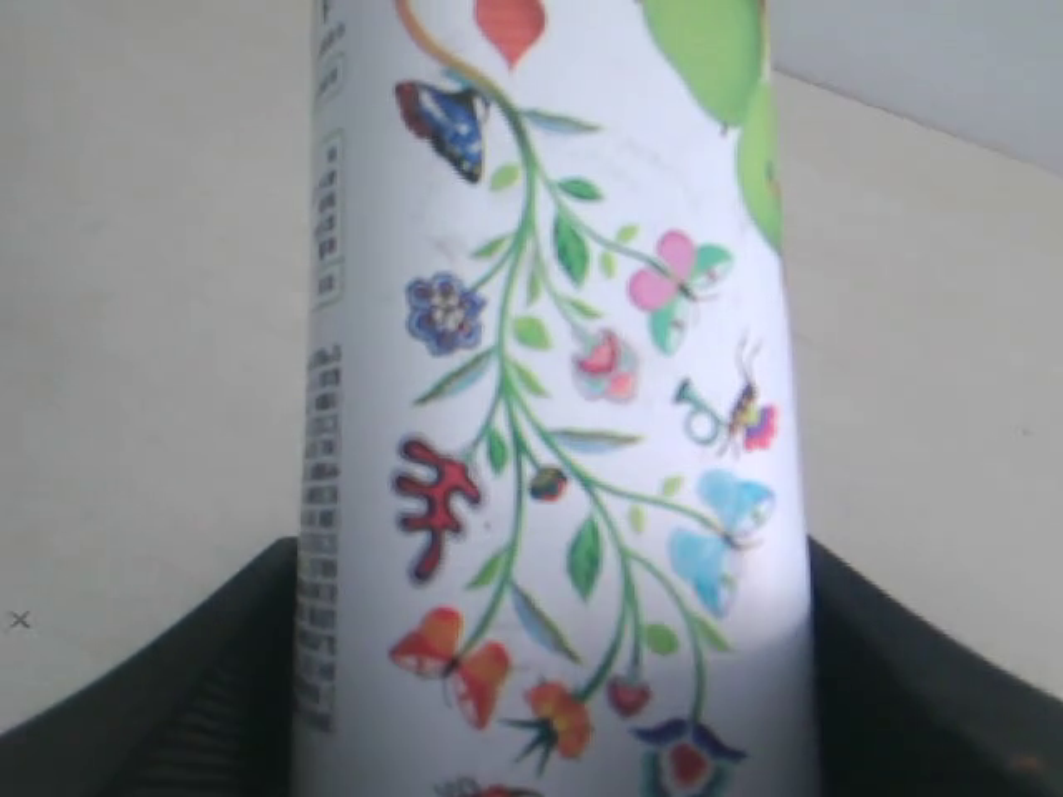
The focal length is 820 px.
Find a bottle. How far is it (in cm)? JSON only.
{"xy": [555, 552], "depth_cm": 8.5}
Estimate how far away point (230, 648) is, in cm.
8.7
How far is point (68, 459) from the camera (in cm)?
35.5
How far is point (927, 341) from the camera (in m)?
0.39
